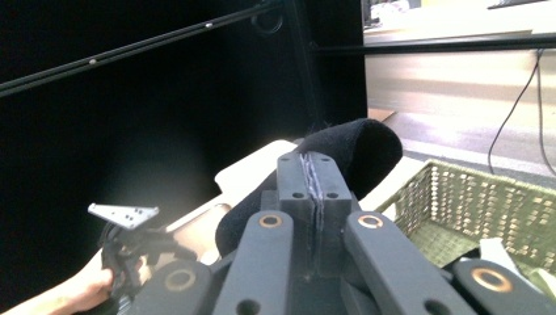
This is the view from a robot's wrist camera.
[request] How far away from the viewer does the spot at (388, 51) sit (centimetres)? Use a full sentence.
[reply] The distance from the camera to the spot at (388, 51) is 124.1 centimetres.
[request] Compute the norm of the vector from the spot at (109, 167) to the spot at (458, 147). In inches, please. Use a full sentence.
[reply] The Euclidean distance from the spot at (109, 167) to the spot at (458, 147) measures 73.6 inches.
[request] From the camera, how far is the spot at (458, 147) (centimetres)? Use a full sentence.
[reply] The spot at (458, 147) has a depth from the camera of 167.5 centimetres.
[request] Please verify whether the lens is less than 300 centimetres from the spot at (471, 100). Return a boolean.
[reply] true
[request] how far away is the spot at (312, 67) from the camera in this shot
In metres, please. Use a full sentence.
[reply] Looking through the camera, the spot at (312, 67) is about 1.637 metres away.
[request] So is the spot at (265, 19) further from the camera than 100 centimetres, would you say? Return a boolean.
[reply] true
